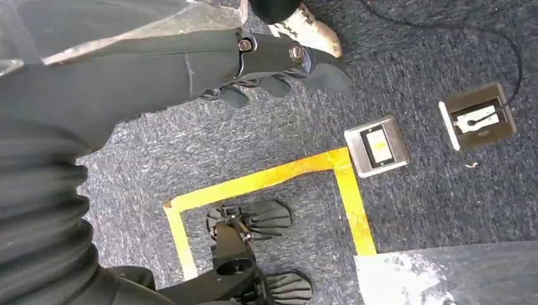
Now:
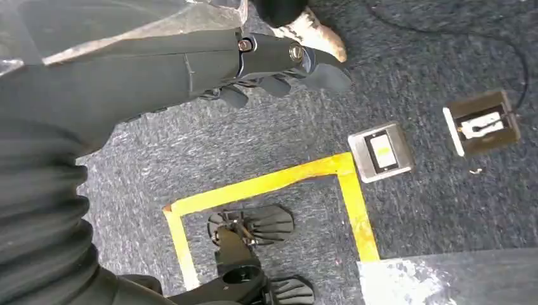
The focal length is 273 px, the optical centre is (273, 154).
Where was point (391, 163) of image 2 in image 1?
[387, 158]
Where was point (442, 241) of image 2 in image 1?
[438, 235]
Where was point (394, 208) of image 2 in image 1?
[390, 203]
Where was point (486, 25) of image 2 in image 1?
[482, 19]
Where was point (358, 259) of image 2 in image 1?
[355, 253]
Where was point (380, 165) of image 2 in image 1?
[377, 160]
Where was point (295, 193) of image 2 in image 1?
[293, 188]
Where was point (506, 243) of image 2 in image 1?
[502, 237]
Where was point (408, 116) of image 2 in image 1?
[403, 111]
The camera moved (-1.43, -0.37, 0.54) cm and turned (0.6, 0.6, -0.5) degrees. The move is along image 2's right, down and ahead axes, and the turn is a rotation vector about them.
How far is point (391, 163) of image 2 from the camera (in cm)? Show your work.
Match in image 1: (387, 158)
Lens distortion: small
With the camera's turn undone = (387, 158) rotated by (-0.6, -0.6, 0.5) degrees = (384, 162)
Shift in x = 384 - 391 = -7 px, too small to triangulate
Depth ≈ 60.4 cm
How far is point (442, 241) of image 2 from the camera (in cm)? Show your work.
Match in image 1: (438, 235)
Lens distortion: small
With the camera's turn undone = (438, 235) rotated by (-0.6, -0.6, 0.5) degrees = (434, 239)
Shift in x = 434 - 442 = -8 px, too small to triangulate
Depth ≈ 59.0 cm
